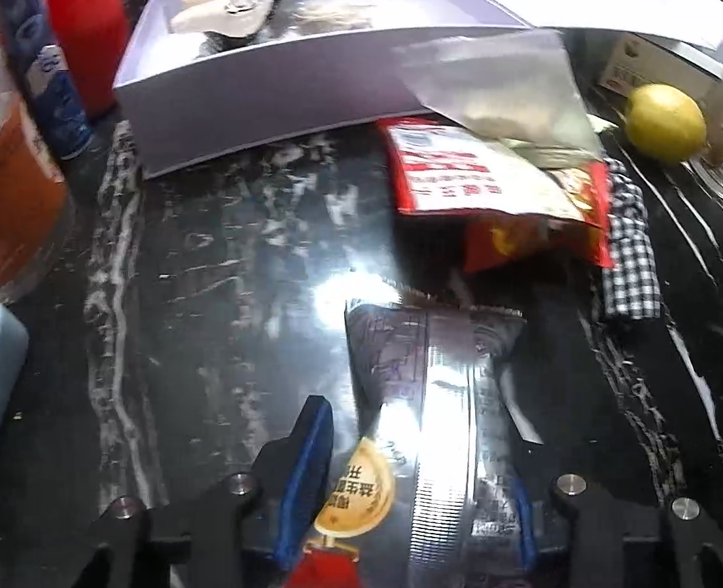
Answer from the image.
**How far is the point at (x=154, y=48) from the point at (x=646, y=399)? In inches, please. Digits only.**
14.2

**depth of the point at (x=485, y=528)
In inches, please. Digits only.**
2.8

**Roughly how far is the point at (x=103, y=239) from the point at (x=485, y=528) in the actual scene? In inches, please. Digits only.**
7.7

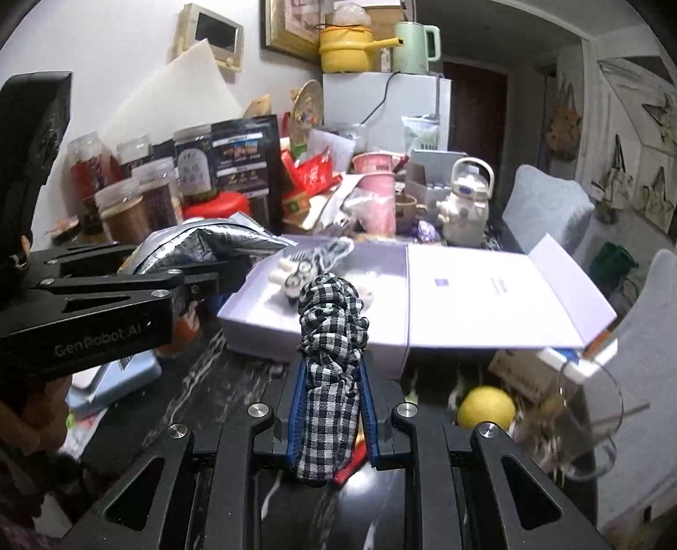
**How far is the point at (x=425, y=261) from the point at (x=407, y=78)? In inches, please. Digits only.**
33.7

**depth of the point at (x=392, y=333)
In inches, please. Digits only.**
13.7

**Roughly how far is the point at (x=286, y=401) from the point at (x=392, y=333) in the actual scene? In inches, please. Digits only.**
11.2

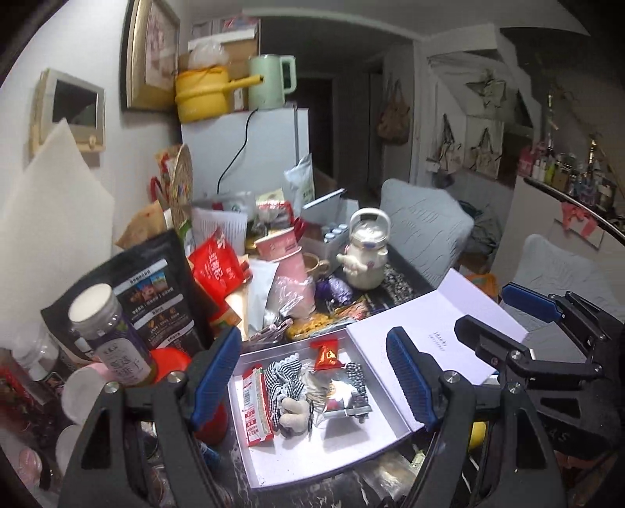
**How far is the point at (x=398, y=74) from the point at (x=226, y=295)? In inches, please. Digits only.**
93.3

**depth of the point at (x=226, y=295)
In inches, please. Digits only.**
17.4

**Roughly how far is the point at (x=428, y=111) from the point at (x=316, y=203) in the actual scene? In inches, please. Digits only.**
67.0

